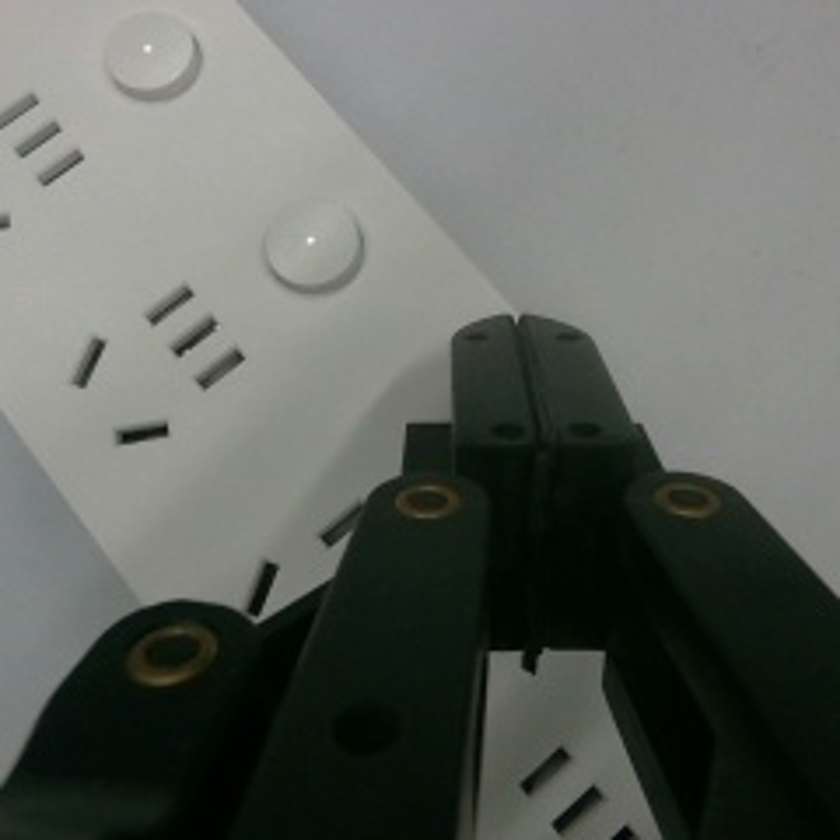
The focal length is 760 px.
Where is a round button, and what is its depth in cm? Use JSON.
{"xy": [148, 43], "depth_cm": 11.8}
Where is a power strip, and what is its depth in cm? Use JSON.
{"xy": [197, 288], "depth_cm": 11.1}
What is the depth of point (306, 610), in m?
0.073
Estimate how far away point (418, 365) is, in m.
0.108
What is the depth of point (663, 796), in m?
0.070
